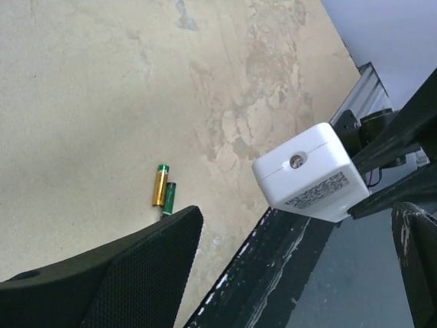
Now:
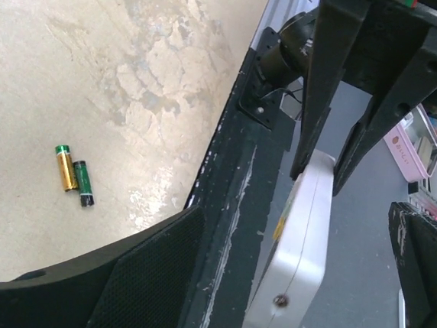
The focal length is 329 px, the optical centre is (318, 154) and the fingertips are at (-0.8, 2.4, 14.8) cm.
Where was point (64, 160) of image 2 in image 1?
[162, 178]
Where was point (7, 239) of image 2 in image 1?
[96, 234]
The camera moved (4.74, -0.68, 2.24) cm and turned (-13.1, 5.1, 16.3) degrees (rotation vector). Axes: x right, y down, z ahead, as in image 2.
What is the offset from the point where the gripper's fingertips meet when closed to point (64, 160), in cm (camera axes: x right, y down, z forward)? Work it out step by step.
Same point in image 1: (162, 178)
Lens distortion: small
Without the rotation = (162, 178) rotated by (13.1, -5.1, -16.3) degrees = (129, 152)
Shift in x = 129 - 64 = 65 px
Pixels from centre = 129 - 318 = -189 px
Depth = (focal length × move right - pixels from centre × move ahead) / shift = (329 × 4.74 - (-189) × 2.24) / 65 = (1559.46 - (-423.36)) / 65 = 1982.82 / 65 = 30.5 cm
Right of the camera ≈ -23.9 cm
Down from the camera ≈ 0.6 cm
Offset = (right, down, depth) - fingertips = (-23.9, 0.6, 30.5) - (-0.8, 2.4, 14.8) = (-23.1, -1.8, 15.7) cm
Would closing now pinch that exact spot? no
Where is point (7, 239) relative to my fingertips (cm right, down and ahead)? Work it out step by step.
Same point in image 1: (96, 234)
Lens distortion: small
Without the rotation = (96, 234) rotated by (13.1, -5.1, -16.3) degrees = (86, 224)
Shift in x = 86 - 7 = 79 px
Pixels from centre = 86 - 318 = -232 px
Depth = (focal length × move right - pixels from centre × move ahead) / shift = (329 × 4.74 - (-232) × 2.24) / 79 = (1559.46 - (-519.68)) / 79 = 2079.14 / 79 = 26.3 cm
Right of the camera ≈ -25.2 cm
Down from the camera ≈ 6.9 cm
Offset = (right, down, depth) - fingertips = (-25.2, 6.9, 26.3) - (-0.8, 2.4, 14.8) = (-24.4, 4.5, 11.5) cm
Would closing now pinch that exact spot? no
